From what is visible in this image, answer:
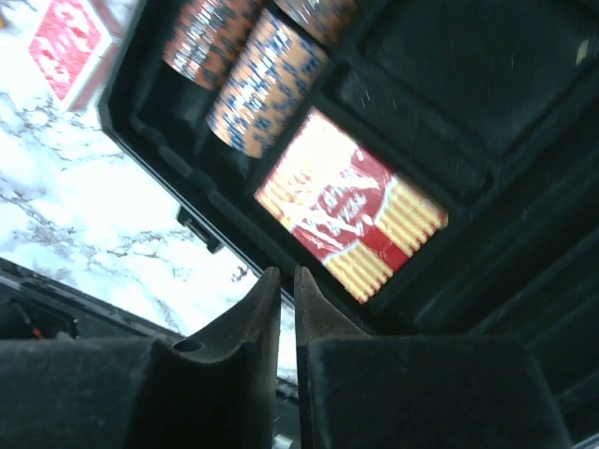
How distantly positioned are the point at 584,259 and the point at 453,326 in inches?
2.96

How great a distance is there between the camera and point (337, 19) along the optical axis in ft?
0.565

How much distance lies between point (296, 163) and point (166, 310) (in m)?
0.237

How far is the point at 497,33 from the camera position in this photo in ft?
0.573

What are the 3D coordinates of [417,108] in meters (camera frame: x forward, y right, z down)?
(0.191, 0.060, -0.062)

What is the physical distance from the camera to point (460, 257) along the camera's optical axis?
0.660 ft

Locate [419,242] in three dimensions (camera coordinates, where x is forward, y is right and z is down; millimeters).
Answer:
(186, 60, 8)

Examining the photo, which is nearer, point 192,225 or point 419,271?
point 419,271

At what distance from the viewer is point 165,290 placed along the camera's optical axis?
356 mm

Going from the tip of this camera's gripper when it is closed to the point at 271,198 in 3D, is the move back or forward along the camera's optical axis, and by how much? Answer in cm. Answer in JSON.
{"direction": "forward", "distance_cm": 7.0}

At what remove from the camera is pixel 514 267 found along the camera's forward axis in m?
0.192

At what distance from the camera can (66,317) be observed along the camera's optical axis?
44.6 cm

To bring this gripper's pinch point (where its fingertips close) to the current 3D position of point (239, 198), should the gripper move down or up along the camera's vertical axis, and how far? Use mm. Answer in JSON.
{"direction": "up", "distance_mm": 37}

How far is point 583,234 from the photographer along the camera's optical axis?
6.75 inches

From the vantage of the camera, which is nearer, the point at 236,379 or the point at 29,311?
the point at 236,379

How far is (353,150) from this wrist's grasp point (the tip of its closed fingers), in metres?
0.081

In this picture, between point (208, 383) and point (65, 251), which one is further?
point (65, 251)

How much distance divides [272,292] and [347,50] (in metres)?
0.134

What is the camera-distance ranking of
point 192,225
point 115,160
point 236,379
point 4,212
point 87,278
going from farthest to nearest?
point 4,212 → point 87,278 → point 115,160 → point 192,225 → point 236,379

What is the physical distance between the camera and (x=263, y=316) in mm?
98

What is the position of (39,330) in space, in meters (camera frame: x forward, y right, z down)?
(0.475, -0.344, 0.136)

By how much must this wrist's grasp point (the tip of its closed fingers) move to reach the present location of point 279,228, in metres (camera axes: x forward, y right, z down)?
(0.067, -0.008, -0.019)

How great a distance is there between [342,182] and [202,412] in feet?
0.517

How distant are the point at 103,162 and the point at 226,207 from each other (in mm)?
192

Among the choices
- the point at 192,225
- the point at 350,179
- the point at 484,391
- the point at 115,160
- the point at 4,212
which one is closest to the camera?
the point at 484,391

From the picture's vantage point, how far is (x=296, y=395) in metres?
0.327

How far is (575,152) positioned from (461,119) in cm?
5.3
